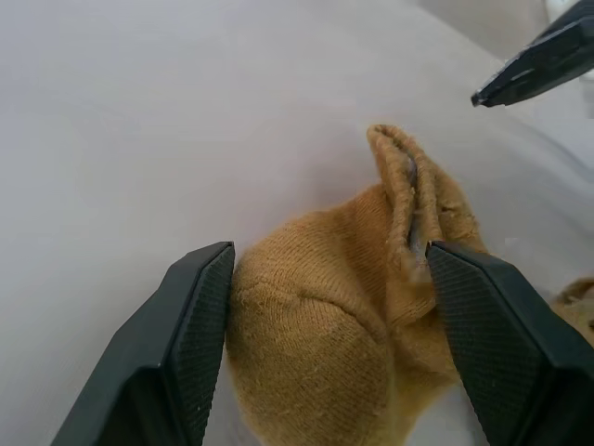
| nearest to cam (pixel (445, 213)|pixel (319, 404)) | pixel (319, 404) |
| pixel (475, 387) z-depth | 7cm |
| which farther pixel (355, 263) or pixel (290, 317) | pixel (355, 263) |
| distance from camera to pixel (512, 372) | 6cm |
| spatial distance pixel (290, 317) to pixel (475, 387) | 4cm |
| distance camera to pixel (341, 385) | 8cm |
